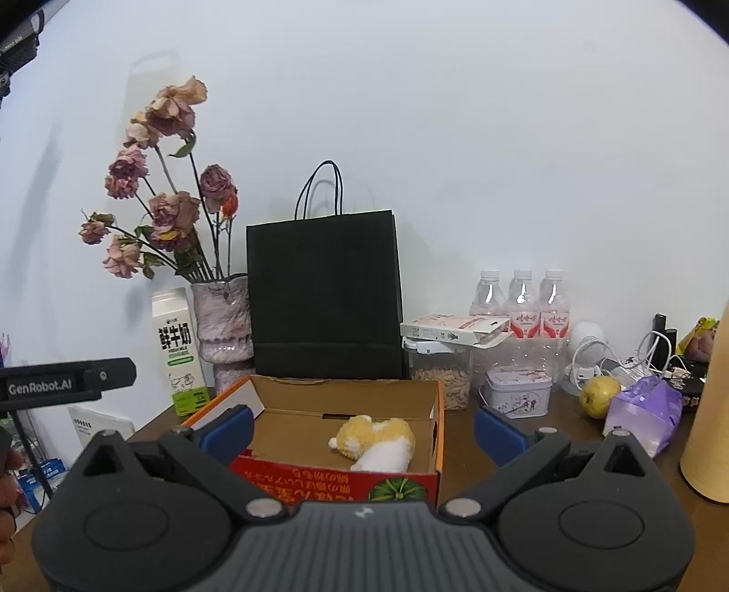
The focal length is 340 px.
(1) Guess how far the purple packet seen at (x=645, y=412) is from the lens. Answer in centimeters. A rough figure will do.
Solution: Approximately 33 centimeters
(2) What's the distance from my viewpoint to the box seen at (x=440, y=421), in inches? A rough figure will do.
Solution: Approximately 15 inches
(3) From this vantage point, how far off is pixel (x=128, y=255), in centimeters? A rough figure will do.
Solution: Approximately 44 centimeters
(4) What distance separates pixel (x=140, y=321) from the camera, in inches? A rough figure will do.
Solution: Approximately 28 inches
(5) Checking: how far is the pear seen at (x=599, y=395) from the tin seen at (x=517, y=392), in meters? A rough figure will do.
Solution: Approximately 0.14 meters
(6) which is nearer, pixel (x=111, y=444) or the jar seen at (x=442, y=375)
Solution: Pixel (x=111, y=444)
